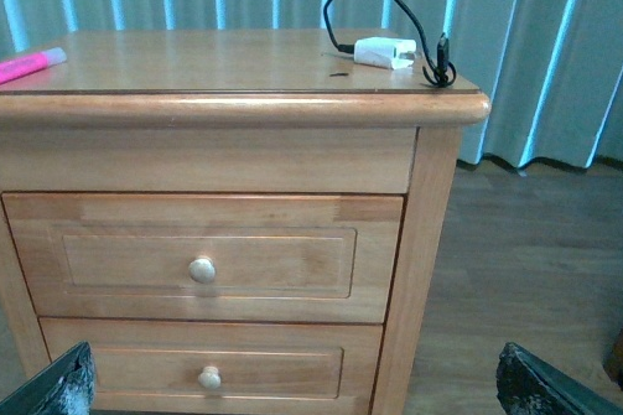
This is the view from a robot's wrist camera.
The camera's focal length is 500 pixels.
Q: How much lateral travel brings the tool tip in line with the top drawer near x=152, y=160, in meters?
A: Left by 0.090 meters.
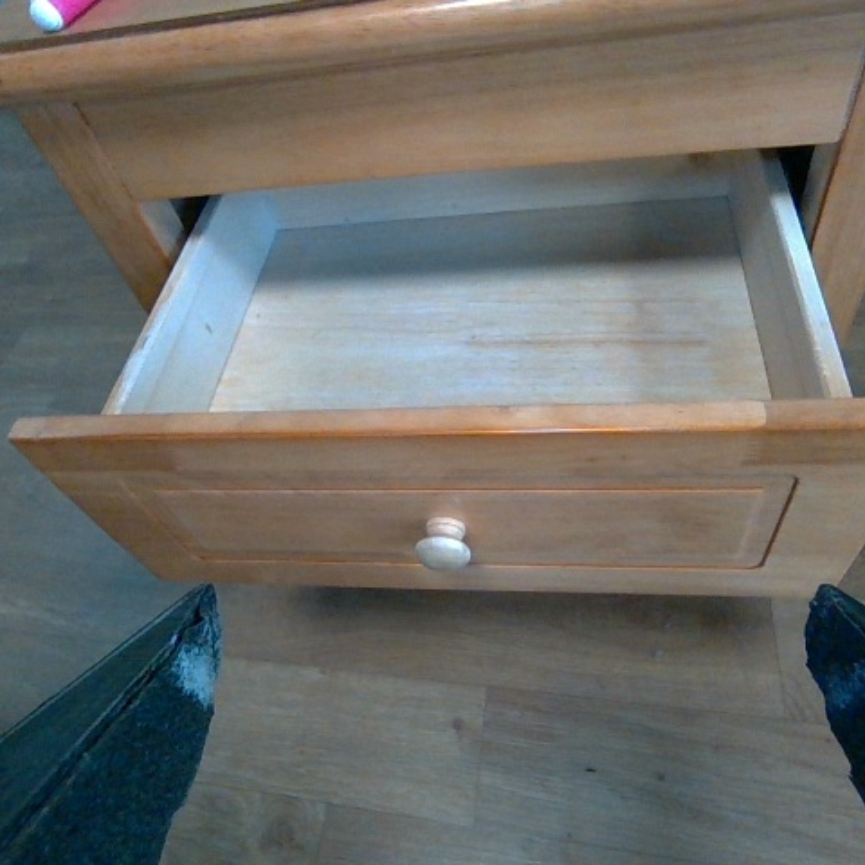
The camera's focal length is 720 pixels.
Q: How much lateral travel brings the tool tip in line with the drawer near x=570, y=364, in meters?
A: Right by 0.067 meters.
